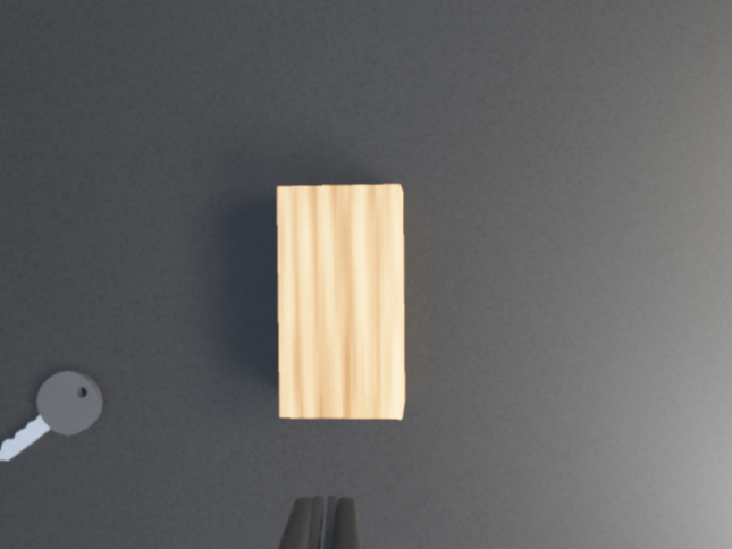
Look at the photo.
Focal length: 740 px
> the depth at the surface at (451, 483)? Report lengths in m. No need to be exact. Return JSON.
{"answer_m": 0.26}
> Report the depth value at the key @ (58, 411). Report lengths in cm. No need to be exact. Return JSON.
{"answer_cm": 27}
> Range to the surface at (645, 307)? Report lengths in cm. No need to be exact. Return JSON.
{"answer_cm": 25}
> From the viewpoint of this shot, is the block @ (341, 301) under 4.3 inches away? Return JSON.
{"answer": false}
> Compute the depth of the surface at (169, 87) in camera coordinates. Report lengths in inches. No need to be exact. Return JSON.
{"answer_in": 10}
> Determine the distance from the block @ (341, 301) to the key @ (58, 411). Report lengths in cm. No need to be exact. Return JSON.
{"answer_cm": 12}
